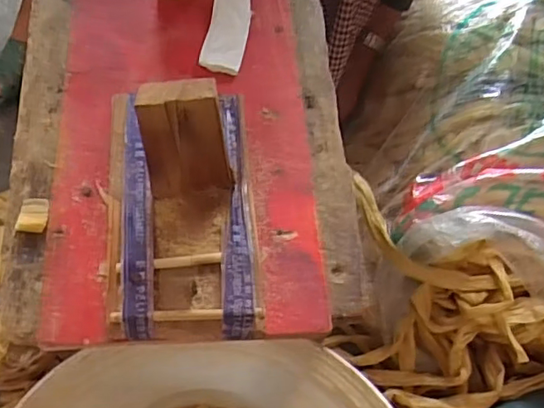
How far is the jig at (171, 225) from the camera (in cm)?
31.4
